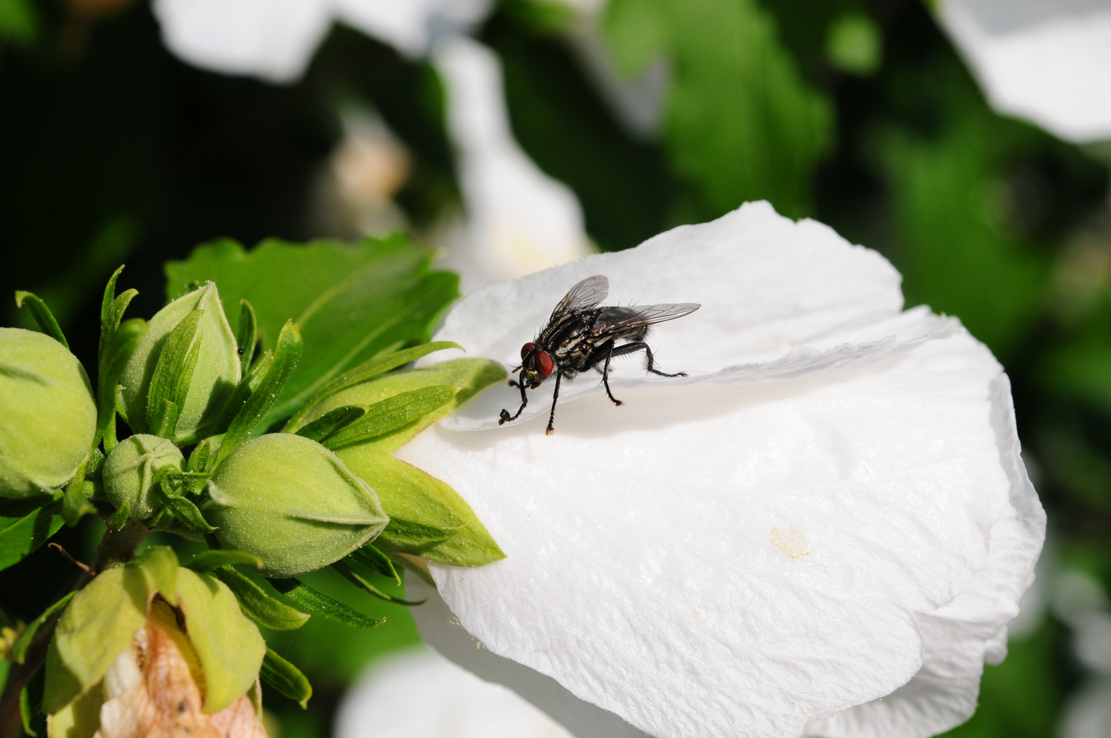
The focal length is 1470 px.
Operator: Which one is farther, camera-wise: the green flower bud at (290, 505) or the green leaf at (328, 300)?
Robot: The green leaf.
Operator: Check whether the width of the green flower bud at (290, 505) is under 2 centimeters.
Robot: Yes.
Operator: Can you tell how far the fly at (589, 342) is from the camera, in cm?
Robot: 11.2 centimeters.
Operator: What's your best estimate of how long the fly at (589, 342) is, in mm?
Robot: 15 millimeters.
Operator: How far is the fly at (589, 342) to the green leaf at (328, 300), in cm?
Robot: 2.5 centimeters.
